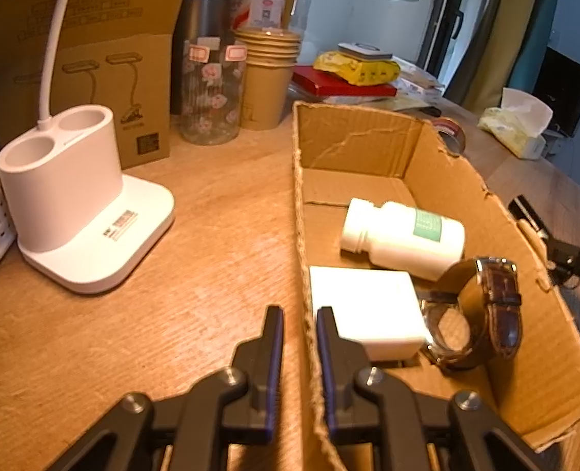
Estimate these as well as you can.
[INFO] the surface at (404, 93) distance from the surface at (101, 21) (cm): 52.4
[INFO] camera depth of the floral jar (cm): 26.3
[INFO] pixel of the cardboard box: (550, 343)
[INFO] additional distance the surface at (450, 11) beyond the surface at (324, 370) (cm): 74.4
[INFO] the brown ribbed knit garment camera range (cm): Not visible.
